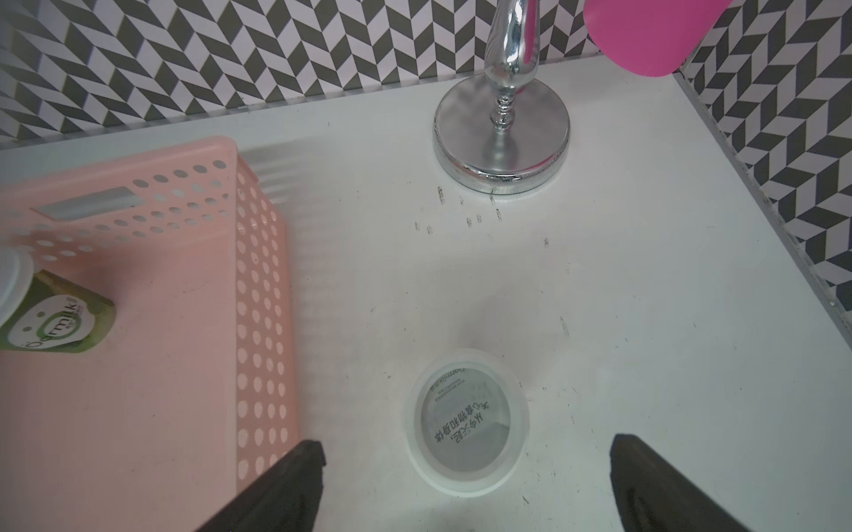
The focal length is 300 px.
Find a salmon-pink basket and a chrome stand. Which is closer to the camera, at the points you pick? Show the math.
Salmon-pink basket: at (143, 425), depth ~ 22.8 cm
Chrome stand: at (501, 117), depth ~ 31.0 cm
Comparison: 22.8 < 31.0
Closer: salmon-pink basket
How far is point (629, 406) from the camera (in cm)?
23.4
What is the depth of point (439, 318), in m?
0.261
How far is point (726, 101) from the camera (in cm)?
39.6
